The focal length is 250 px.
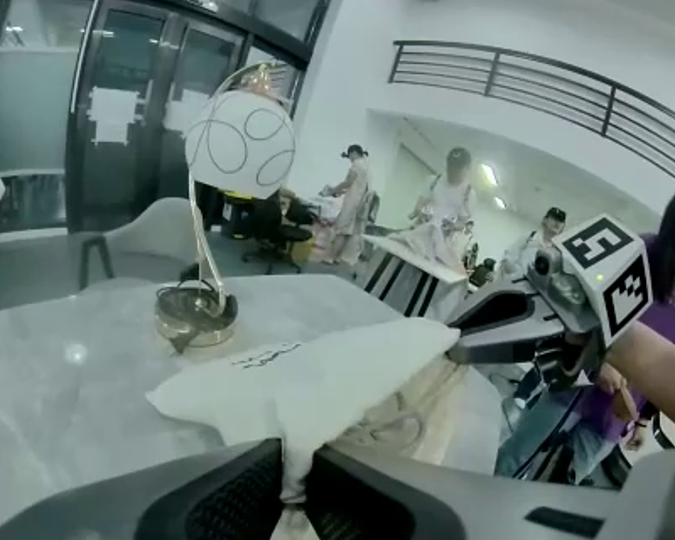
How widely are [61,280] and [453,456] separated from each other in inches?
96.48

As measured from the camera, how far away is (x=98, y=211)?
2008mm

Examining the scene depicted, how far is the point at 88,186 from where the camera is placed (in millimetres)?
1840

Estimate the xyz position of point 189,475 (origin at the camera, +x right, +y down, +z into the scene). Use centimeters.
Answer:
(-4.2, 6.0, 5.1)

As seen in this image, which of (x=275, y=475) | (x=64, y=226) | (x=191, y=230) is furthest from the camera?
(x=64, y=226)

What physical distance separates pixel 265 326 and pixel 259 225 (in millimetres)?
2454

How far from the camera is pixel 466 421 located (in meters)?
0.430

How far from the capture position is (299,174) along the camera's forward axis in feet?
11.281

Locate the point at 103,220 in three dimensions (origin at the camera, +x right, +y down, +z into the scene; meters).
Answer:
(-2.445, -0.656, 2.078)

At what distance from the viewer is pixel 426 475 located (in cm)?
6.3

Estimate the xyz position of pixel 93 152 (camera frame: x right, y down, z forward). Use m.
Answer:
(-2.269, -1.286, 1.765)

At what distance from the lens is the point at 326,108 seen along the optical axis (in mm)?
3272

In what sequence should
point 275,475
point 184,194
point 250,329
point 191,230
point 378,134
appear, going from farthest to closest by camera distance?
1. point 378,134
2. point 184,194
3. point 191,230
4. point 250,329
5. point 275,475

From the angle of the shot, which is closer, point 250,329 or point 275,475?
point 275,475

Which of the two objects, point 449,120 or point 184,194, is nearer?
point 184,194

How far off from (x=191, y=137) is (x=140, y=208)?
2.962 m

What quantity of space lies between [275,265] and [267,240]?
307 mm

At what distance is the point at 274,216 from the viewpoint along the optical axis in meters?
2.788

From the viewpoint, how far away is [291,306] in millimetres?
579

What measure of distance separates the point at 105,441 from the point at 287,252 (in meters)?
2.878

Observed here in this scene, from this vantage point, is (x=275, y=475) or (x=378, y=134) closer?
(x=275, y=475)

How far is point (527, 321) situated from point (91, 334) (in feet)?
1.789

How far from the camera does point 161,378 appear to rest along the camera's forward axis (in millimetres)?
266
